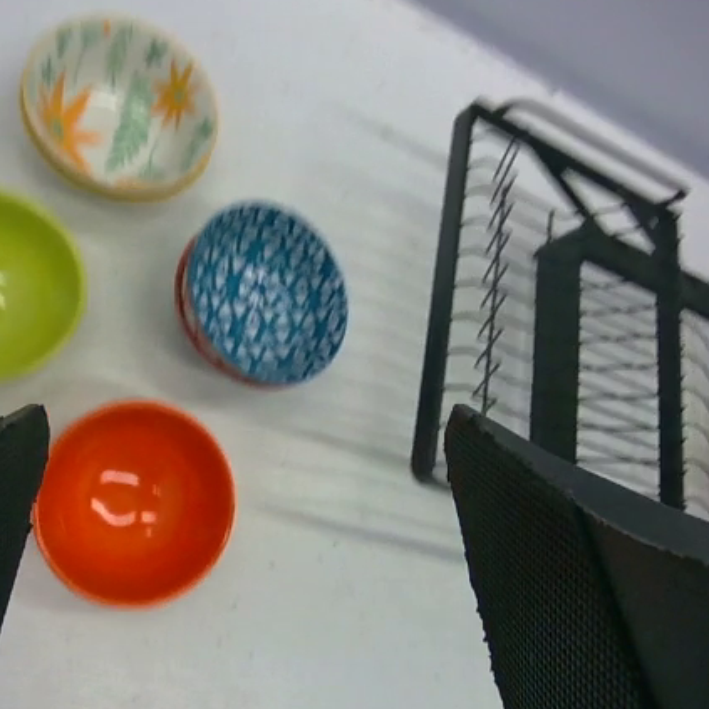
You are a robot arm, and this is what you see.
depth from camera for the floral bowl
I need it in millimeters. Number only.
448
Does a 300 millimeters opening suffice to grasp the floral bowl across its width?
yes
